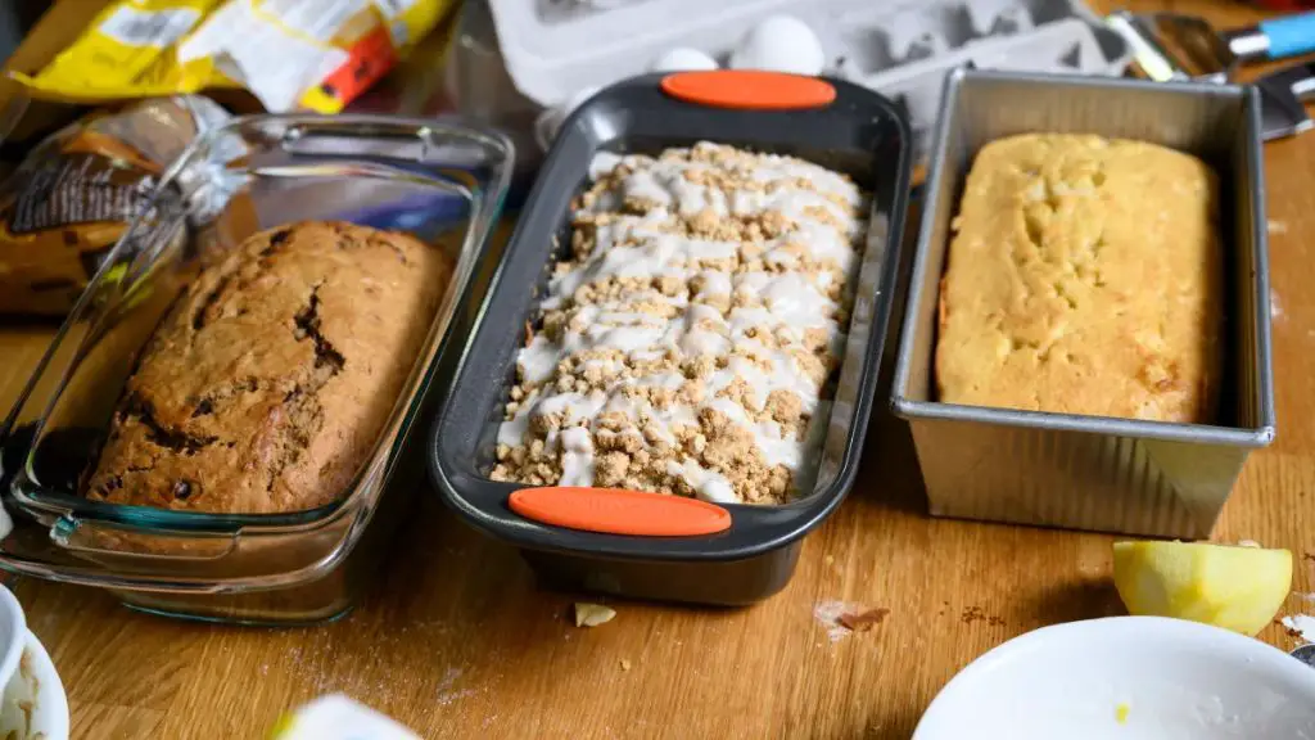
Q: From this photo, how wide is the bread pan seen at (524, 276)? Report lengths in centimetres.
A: 14.0
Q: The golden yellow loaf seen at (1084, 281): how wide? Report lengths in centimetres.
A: 12.0
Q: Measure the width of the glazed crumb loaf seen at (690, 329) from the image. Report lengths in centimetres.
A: 11.1
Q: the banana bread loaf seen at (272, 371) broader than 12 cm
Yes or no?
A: No.
